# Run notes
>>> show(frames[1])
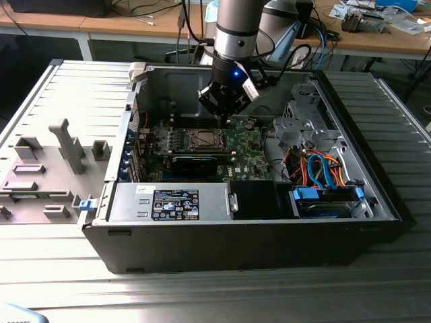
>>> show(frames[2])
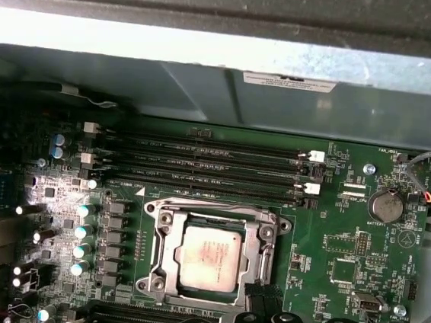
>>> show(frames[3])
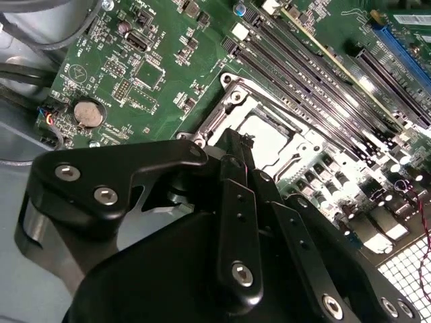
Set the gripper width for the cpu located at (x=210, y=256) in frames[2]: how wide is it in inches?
1.7
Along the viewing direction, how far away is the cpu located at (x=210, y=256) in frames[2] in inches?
8.0
